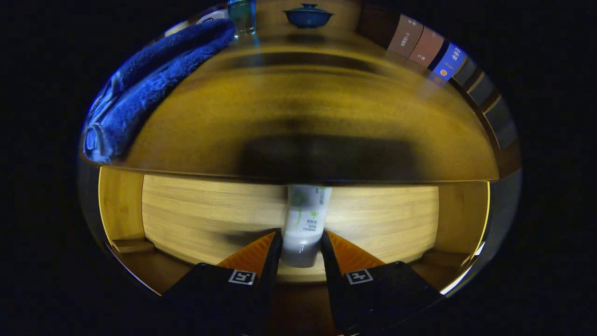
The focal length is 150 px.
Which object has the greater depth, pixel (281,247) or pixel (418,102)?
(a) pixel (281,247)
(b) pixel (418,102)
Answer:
(a)
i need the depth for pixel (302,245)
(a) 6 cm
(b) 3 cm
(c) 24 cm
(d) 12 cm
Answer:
(d)
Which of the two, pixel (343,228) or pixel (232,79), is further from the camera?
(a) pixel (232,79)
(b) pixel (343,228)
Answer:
(b)
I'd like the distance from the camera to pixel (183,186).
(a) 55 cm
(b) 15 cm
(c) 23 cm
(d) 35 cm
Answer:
(b)
